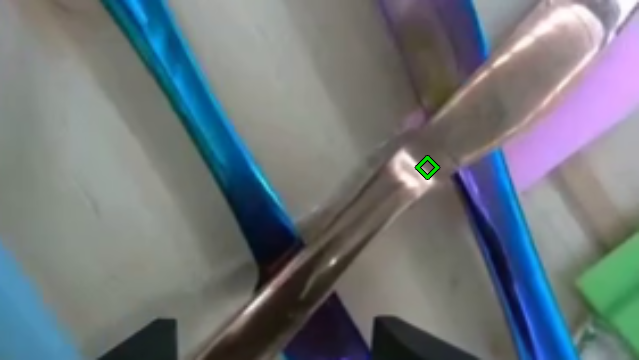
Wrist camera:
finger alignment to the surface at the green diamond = right 1.4 in, up 1.1 in
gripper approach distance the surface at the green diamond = 1.5 in
